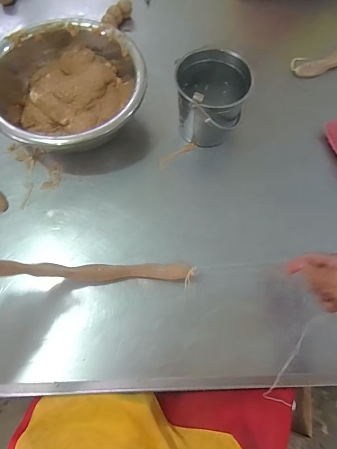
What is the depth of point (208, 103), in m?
0.55
